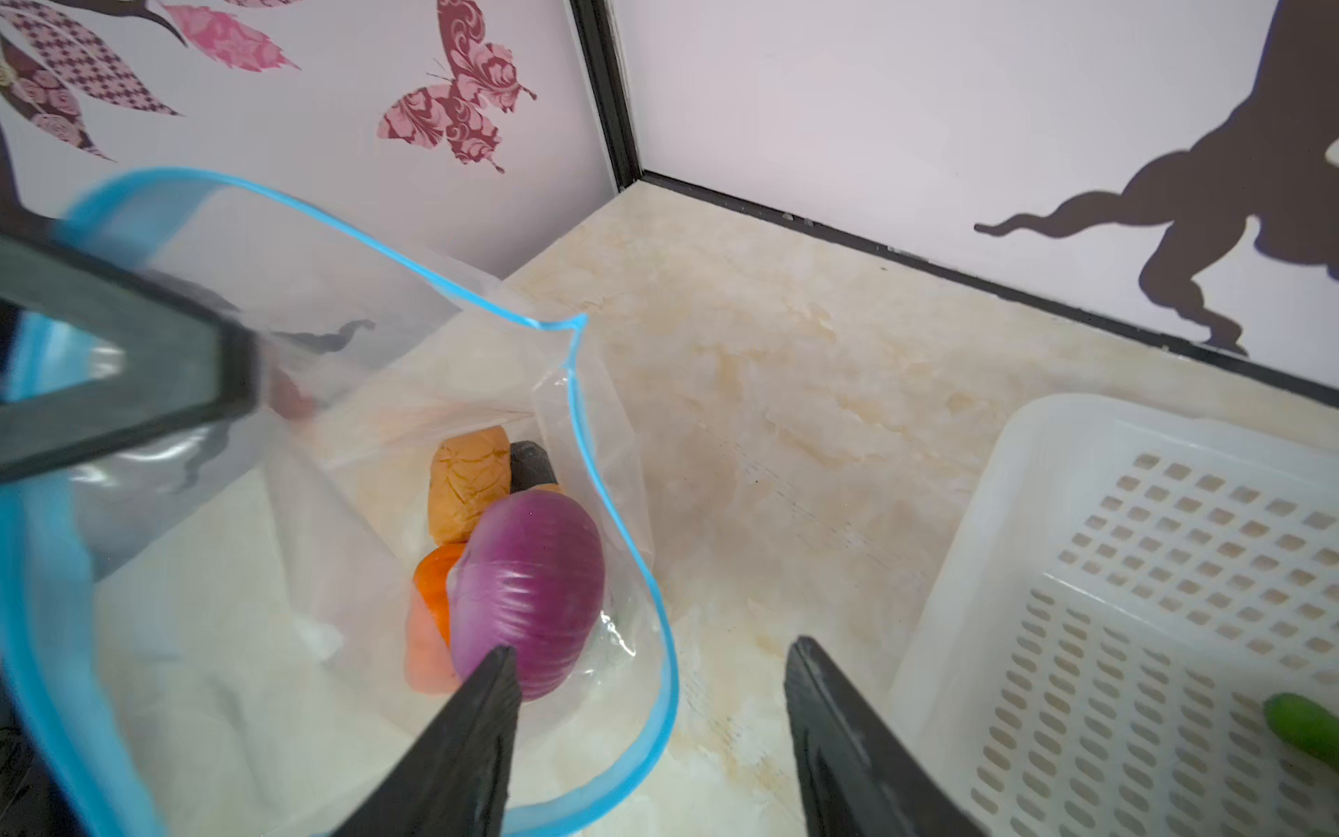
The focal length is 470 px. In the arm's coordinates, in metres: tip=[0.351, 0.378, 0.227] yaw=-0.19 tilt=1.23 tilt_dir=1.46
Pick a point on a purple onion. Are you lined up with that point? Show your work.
Purple onion: at (527, 577)
Where the gripper would land, going straight down: (727, 787)
Offset right in the image ≈ -0.053 m
Offset up in the image ≈ 0.043 m
Image right, in the arm's axes = (cos(yaw), sin(yaw)) = (cos(-0.19), sin(-0.19)) = (0.982, -0.189)
Image up, in the arm's axes = (-sin(yaw), cos(yaw)) = (0.189, 0.982)
Move = offset right · image right + offset up · image up = -0.053 · (0.982, -0.189) + 0.043 · (0.189, 0.982) = (-0.044, 0.052) m
Goal = tip + move = (0.351, 0.378) + (-0.044, 0.052) = (0.307, 0.430) m
Length of the move = √((-0.044)² + 0.052²) = 0.068 m
Lined up (within 0.02 m)? 0.068 ≥ 0.02, so no
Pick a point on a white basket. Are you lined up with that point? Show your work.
White basket: at (1132, 602)
Where the gripper would land, going straight down: (727, 787)
Offset right in the image ≈ 0.221 m
Offset up in the image ≈ 0.066 m
Image right, in the arm's axes = (cos(yaw), sin(yaw)) = (cos(-0.19), sin(-0.19)) = (0.982, -0.189)
Image up, in the arm's axes = (-sin(yaw), cos(yaw)) = (0.189, 0.982)
Move = offset right · image right + offset up · image up = 0.221 · (0.982, -0.189) + 0.066 · (0.189, 0.982) = (0.229, 0.023) m
Goal = tip + move = (0.351, 0.378) + (0.229, 0.023) = (0.580, 0.401) m
Length of the move = √(0.229² + 0.023²) = 0.230 m
Lined up (within 0.02 m)? 0.230 ≥ 0.02, so no
